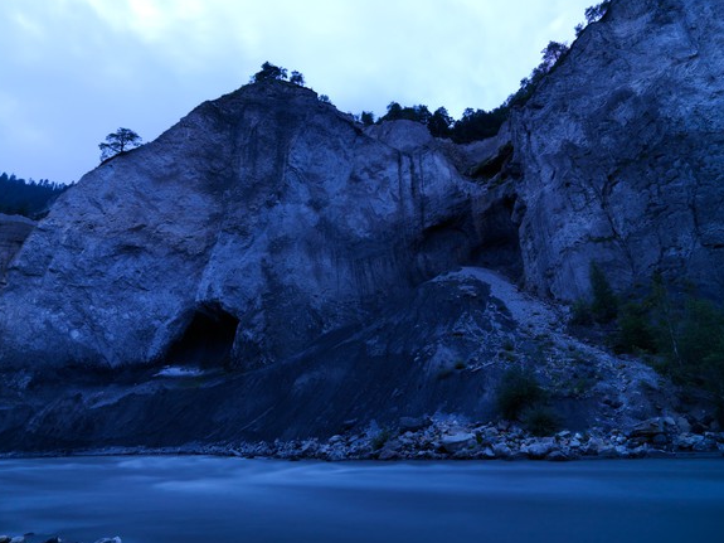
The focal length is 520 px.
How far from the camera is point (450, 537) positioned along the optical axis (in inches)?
232

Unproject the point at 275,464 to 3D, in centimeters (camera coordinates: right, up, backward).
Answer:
(-276, -612, -1664)

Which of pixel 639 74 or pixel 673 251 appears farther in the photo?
pixel 639 74

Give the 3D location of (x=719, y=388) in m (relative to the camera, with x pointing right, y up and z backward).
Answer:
(9.61, -3.14, -14.08)

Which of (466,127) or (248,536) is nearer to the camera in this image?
(248,536)

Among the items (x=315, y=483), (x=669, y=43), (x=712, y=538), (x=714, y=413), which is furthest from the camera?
(x=669, y=43)

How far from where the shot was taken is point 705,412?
14839mm

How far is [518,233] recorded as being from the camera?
32065mm

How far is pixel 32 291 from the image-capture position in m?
33.5

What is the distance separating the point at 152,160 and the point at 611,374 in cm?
3238

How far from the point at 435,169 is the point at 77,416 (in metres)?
26.7

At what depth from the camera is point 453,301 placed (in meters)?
24.3

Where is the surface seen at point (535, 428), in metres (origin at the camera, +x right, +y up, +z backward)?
(4.92, -4.46, -14.84)

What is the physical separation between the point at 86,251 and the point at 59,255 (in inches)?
65.5

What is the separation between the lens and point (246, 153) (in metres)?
37.6

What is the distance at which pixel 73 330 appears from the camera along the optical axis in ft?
108

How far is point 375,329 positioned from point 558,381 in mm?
10020

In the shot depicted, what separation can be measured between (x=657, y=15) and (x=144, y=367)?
34.5 meters

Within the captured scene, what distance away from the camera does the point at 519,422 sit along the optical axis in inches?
618

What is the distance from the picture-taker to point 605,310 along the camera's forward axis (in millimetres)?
21502

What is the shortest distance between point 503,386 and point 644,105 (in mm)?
15743

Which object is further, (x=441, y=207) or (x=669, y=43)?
(x=441, y=207)

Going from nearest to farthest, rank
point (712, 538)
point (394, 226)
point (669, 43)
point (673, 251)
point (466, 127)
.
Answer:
point (712, 538) < point (673, 251) < point (669, 43) < point (394, 226) < point (466, 127)
